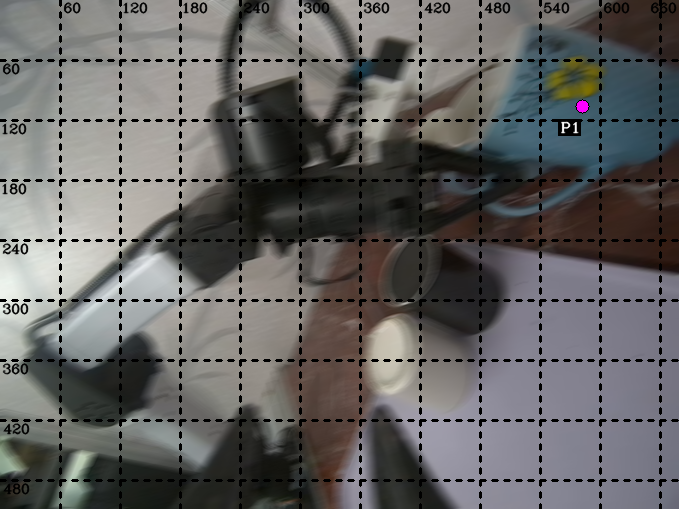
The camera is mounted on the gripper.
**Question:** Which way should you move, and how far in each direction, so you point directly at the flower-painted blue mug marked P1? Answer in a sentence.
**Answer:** To center the flower-painted blue mug marked P1 on the tool axis, the gripper moves 172mm to the right and 79mm up.

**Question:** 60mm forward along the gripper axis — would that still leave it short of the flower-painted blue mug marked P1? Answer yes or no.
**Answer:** yes

